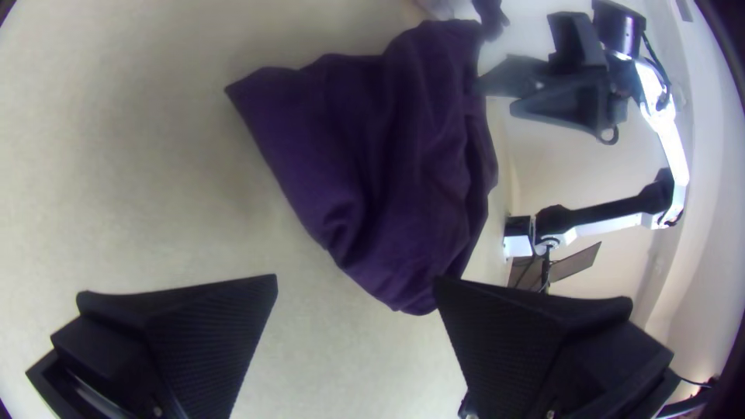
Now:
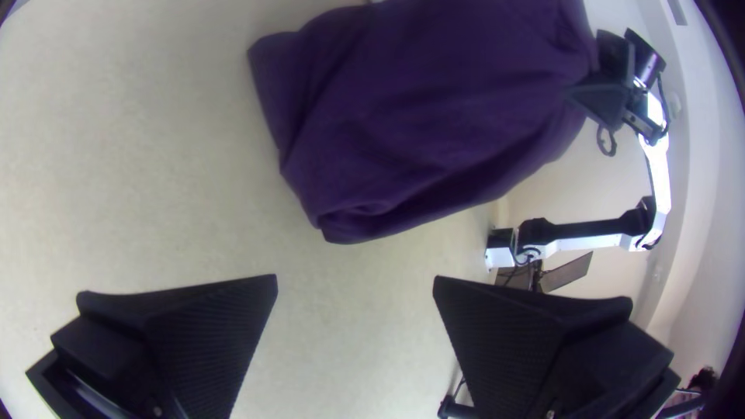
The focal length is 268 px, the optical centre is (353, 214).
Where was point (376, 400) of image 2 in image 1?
[404, 408]
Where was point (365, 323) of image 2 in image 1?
[396, 324]
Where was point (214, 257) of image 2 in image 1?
[215, 252]
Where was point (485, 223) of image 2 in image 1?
[502, 211]
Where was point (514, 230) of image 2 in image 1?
[531, 217]
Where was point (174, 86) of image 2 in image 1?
[169, 31]
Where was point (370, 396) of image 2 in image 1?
[398, 404]
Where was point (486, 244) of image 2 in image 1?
[504, 232]
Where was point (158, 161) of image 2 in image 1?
[141, 120]
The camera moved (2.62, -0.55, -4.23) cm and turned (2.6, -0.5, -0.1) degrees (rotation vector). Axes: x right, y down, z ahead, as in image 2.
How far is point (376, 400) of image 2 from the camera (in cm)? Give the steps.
Same point in image 1: (404, 408)
Lens distortion: too large to triangulate
Depth by eye ≈ 24.4 cm
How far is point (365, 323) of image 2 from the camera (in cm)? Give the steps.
Same point in image 1: (396, 324)
Lens distortion: too large to triangulate
Depth by eye ≈ 24.3 cm
